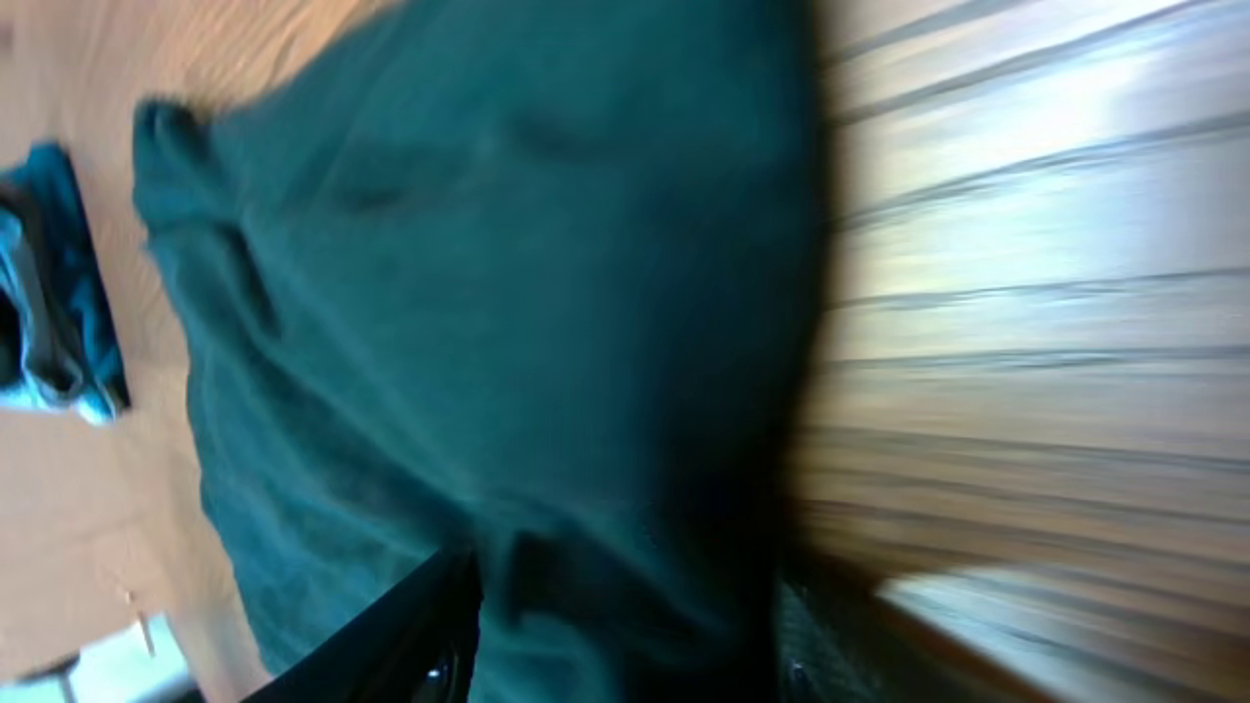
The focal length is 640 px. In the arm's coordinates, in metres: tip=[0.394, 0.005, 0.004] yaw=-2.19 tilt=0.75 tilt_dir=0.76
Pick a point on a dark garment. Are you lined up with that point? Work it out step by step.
Dark garment: at (489, 243)
Where the gripper would land if it went straight down: (649, 559)
Error right in the image: about -0.038 m
Error up in the image: about 0.045 m
Image right, in the arm's axes = (cos(yaw), sin(yaw)) = (cos(-2.19), sin(-2.19)) = (-0.580, -0.814)
Image up, in the arm's axes = (-sin(yaw), cos(yaw)) = (0.814, -0.580)
Move = error right * image right + error up * image up = -0.038 * (-0.580, -0.814) + 0.045 * (0.814, -0.580) = (0.059, 0.005) m
Target = tip + move = (0.394, 0.005) + (0.059, 0.005) = (0.453, 0.010) m
Distance to move = sqrt(0.059^2 + 0.005^2) = 0.059 m
Lined up (within 0.02 m)? 0.059 >= 0.02, so no
